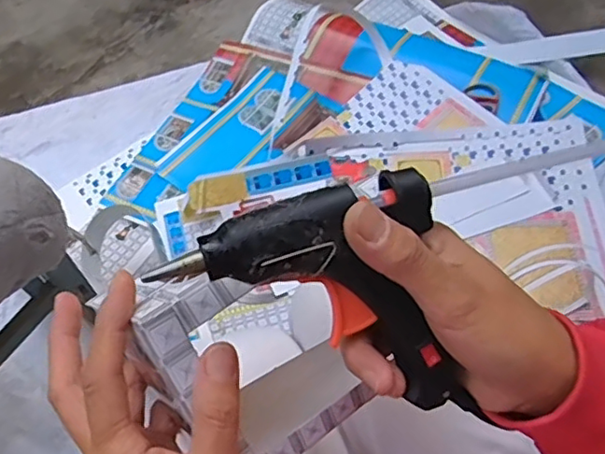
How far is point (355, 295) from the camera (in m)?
0.248
